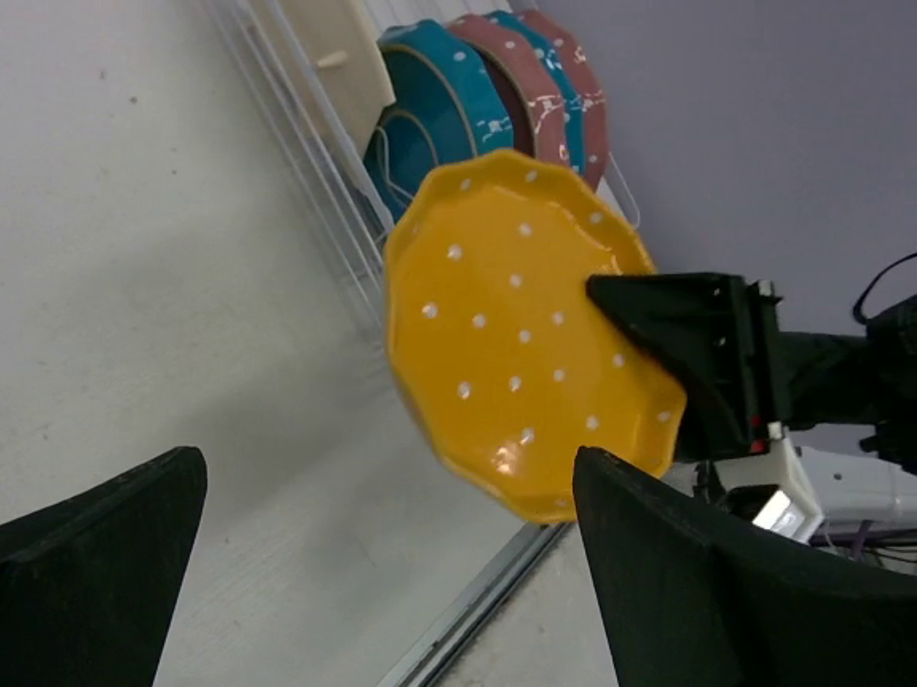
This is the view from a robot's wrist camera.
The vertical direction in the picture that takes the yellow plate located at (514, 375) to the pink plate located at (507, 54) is up.
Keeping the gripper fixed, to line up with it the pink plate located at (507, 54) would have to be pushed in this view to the left.
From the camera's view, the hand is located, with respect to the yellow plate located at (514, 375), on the left.
